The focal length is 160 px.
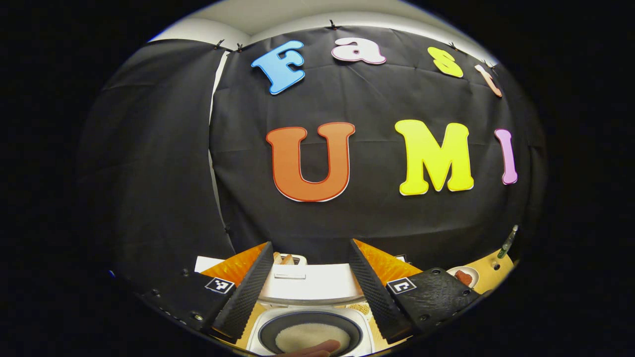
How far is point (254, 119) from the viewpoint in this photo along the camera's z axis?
0.518 m

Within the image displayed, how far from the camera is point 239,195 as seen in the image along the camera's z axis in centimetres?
53.7

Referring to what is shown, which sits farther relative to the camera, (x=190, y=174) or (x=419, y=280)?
(x=190, y=174)

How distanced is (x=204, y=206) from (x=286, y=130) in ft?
1.448

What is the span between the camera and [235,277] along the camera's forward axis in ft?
0.253

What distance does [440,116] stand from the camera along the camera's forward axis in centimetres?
38.1

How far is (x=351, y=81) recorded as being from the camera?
441mm

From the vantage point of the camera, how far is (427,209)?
0.430m

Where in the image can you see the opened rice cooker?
(310, 317)

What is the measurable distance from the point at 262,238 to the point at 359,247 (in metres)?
0.515

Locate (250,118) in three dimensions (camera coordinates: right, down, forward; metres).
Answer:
(-0.252, -0.268, 0.519)

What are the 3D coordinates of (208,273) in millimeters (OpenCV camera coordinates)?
(-77, 74, 73)

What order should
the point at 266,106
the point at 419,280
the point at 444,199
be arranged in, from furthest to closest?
1. the point at 266,106
2. the point at 444,199
3. the point at 419,280

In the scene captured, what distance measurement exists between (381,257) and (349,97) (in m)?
0.521

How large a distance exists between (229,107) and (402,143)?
0.672 m

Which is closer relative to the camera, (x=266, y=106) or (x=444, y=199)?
(x=444, y=199)

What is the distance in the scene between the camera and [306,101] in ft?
1.582

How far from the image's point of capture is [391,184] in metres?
0.454
